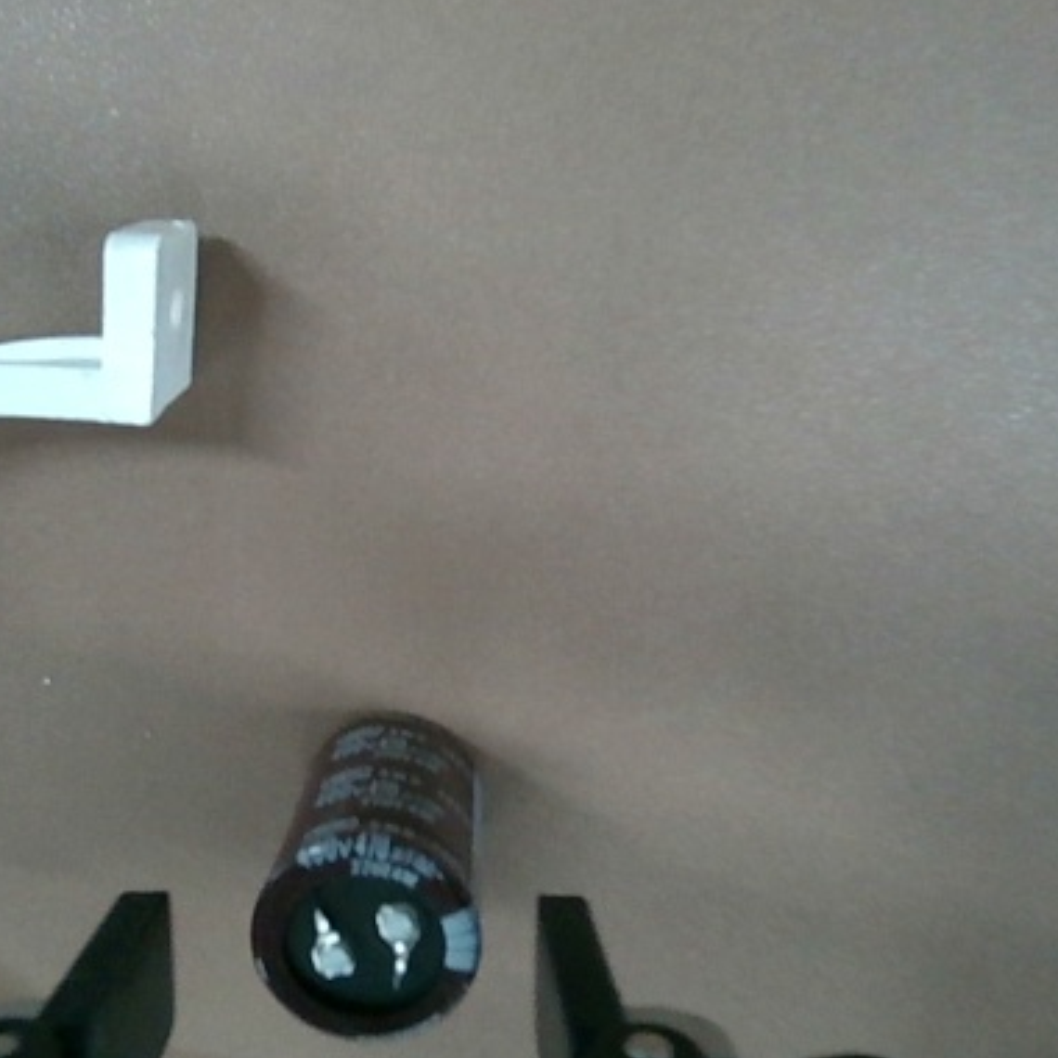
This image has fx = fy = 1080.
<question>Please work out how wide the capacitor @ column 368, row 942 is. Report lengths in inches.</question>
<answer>roughly 1.0in</answer>
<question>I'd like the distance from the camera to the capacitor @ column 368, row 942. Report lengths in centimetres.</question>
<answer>roughly 13.0cm</answer>
